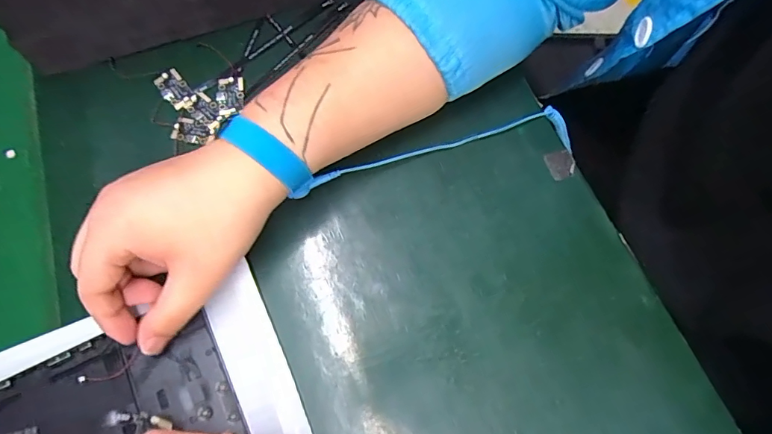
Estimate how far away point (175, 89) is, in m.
0.39
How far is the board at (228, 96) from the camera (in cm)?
38.9
